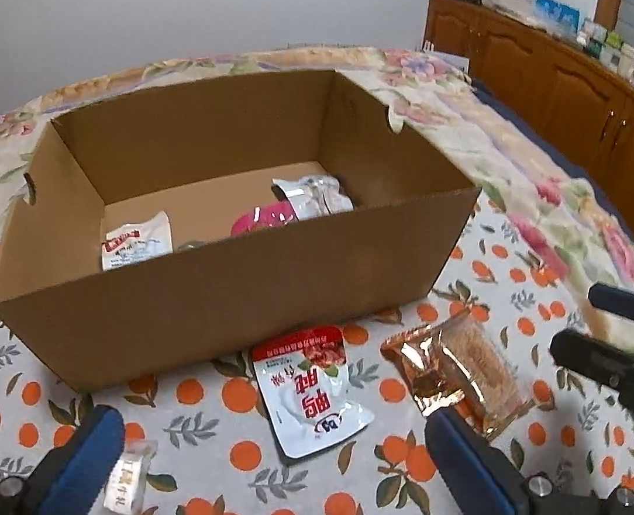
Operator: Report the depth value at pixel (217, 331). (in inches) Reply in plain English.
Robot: 8.7 in from the camera.
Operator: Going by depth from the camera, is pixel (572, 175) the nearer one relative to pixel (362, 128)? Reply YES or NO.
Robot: NO.
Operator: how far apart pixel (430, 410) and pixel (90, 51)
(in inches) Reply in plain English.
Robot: Approximately 68.8 in.
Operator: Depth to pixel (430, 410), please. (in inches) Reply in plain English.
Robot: Maybe 9.5 in.
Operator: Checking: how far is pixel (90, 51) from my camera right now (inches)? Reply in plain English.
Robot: I'd estimate 45.7 in.
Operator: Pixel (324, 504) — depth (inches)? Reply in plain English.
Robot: Depth: 7.4 in.
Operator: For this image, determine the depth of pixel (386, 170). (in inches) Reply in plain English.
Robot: Around 12.9 in.
